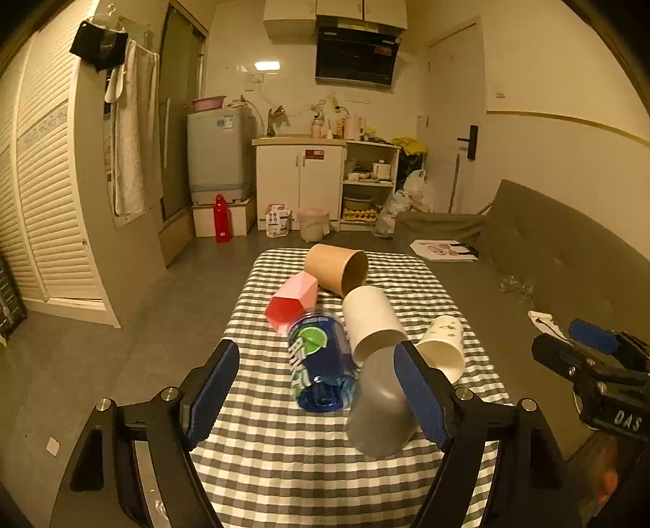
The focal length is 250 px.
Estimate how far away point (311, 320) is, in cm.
27.9
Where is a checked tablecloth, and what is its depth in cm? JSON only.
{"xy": [284, 467], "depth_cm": 18.4}
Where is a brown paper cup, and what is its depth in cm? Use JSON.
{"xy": [335, 268], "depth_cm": 39.7}
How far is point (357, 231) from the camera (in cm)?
218.6
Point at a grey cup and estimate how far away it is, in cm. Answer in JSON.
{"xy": [380, 410], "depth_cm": 15.9}
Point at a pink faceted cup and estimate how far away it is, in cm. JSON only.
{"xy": [291, 303], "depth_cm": 32.6}
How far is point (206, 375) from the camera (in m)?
0.08
